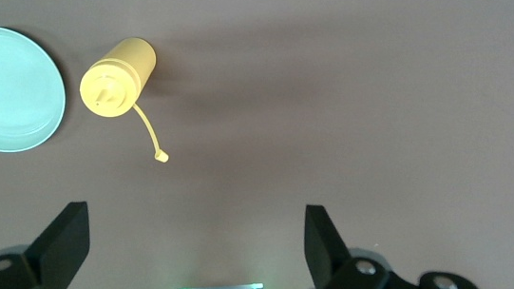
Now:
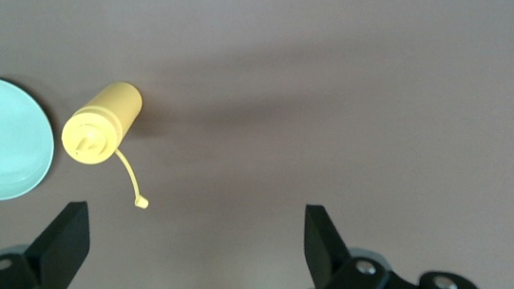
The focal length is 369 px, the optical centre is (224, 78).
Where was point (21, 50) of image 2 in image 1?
[32, 0]
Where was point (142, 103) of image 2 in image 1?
[156, 60]
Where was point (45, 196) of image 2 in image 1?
[54, 150]
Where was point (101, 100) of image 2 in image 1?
[117, 53]
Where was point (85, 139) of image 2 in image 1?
[104, 90]
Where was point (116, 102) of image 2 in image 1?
[133, 56]
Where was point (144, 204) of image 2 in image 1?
[165, 159]
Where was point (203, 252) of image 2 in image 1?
[210, 211]
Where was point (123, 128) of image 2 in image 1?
[141, 83]
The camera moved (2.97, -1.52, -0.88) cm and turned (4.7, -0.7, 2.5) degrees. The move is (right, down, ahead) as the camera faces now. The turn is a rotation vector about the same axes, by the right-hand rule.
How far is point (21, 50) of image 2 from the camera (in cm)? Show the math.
Same point in image 1: (32, 0)
Lens distortion: small
Without the rotation = (32, 0) rotated by (-4.7, 0.7, -2.5) degrees = (38, 40)
Shift in x = 38 - 21 = 17 px
Pixels from centre = 38 - 224 = -186 px
Depth = (focal length · move right - pixels from centre · move ahead) / shift = (369 · 2.97 - (-186) · (-0.88)) / 17 = (1095.93 - 163.68) / 17 = 932.25 / 17 = 54.8 cm
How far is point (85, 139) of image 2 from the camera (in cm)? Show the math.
Same point in image 1: (104, 90)
Lens distortion: small
Without the rotation = (104, 90) rotated by (-4.7, 0.7, -2.5) degrees = (109, 125)
Shift in x = 109 - 85 = 24 px
Pixels from centre = 109 - 224 = -115 px
Depth = (focal length · move right - pixels from centre · move ahead) / shift = (369 · 2.97 - (-115) · (-0.88)) / 24 = (1095.93 - 101.2) / 24 = 994.73 / 24 = 41.4 cm
